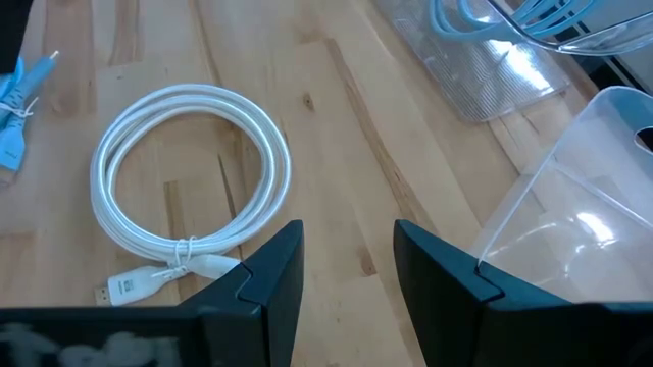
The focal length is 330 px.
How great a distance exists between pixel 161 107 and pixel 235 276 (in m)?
0.24

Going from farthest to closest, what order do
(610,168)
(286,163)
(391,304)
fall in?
(610,168)
(286,163)
(391,304)

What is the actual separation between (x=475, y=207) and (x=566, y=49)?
11.9 cm

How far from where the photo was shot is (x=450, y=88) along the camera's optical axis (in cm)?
30.7

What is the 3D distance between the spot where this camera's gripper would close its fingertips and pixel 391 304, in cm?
13.5

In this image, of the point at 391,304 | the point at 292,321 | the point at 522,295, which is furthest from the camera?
the point at 391,304

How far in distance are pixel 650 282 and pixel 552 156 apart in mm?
112

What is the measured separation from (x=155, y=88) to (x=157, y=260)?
153 mm

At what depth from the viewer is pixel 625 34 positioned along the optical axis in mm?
203

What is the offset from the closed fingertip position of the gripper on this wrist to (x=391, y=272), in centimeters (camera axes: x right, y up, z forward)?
(3.6, -4.5, 12.3)

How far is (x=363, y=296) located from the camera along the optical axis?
22.4 centimetres

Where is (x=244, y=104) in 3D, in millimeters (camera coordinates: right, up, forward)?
(-63, 61, 262)

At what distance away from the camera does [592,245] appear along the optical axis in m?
0.25

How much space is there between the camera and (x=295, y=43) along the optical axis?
1.047 ft

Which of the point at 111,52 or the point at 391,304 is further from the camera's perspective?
the point at 111,52

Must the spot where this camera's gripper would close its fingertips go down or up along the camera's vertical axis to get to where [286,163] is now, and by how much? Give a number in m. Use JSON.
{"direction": "up", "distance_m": 0.031}

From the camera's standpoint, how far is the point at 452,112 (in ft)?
0.97

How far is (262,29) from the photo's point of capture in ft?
1.07

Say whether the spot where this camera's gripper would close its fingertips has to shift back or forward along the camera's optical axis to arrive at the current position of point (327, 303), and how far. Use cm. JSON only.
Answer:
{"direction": "forward", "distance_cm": 11.2}

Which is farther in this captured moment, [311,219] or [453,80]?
[453,80]

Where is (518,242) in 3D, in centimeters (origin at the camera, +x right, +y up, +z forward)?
(14.6, -4.6, 24.8)

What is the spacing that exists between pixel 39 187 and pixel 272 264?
0.26 m

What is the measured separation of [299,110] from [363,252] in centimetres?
13.1

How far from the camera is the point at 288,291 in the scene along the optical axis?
78 millimetres

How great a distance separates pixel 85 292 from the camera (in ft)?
0.70

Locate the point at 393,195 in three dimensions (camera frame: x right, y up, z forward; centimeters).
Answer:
(5.3, -1.1, 25.8)

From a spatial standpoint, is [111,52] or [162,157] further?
[111,52]
